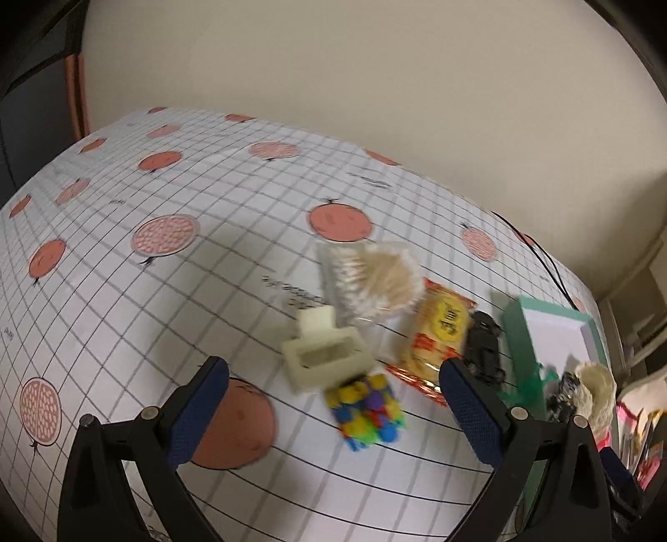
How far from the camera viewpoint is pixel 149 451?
0.045 metres

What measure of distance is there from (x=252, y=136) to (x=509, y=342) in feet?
1.529

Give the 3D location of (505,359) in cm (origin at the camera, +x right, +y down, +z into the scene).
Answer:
(17.2, 7.2, 20.5)

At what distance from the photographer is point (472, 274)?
0.266 metres

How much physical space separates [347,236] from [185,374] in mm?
192

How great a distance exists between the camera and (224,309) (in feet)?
0.593

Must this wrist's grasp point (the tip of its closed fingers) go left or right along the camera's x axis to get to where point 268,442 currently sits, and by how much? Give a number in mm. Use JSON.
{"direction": "left", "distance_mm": 39}

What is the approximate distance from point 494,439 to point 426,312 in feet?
0.456

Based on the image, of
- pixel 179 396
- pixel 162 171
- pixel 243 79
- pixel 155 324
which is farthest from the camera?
pixel 243 79

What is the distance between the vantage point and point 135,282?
0.173 m

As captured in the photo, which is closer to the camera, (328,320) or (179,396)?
(179,396)

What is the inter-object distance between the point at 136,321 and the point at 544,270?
1.783ft

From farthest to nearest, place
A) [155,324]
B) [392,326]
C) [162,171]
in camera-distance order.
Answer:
[162,171], [392,326], [155,324]

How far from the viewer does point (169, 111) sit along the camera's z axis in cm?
42.0

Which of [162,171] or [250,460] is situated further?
[162,171]

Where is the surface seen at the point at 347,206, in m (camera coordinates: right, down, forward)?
(0.018, -0.093, 0.285)

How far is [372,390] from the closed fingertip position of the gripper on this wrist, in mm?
31

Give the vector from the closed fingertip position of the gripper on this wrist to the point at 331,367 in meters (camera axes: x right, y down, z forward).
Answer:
(0.000, 0.011, 0.010)

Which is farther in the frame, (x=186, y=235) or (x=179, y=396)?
(x=186, y=235)

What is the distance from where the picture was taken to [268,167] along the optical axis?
30.6 centimetres

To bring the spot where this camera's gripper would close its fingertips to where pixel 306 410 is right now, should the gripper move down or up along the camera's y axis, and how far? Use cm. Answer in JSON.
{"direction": "down", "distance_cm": 4.5}

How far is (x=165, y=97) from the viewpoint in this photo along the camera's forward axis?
1.483 ft

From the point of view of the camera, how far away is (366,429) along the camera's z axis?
0.125m

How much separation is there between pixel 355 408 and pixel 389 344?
7.3cm

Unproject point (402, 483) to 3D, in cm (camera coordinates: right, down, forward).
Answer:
(4.7, 13.1, 13.0)

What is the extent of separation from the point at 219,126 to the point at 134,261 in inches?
13.08

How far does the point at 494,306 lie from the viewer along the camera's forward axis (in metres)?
0.244
